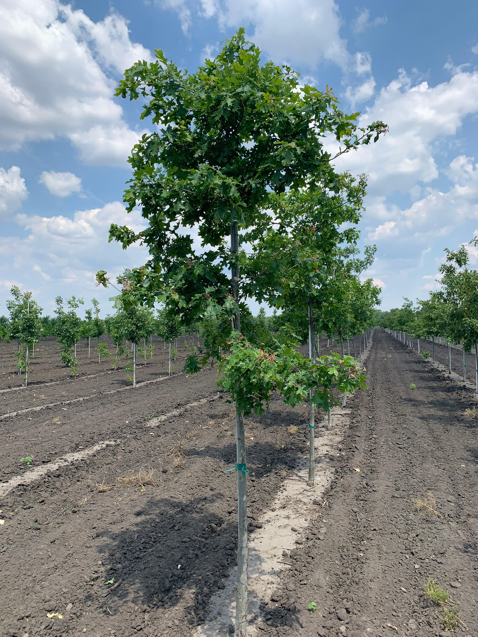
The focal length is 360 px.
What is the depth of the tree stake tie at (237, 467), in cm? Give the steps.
Edges: (222, 471), (250, 476)
Physical span ≈ 34.1 cm
Span in pixels = sqrt((250 - 222)^2 + (476 - 471)^2) = 28 px
Distance = focal length * physical span / span in pixels = 360 * 34.1 / 28 = 438.4 cm
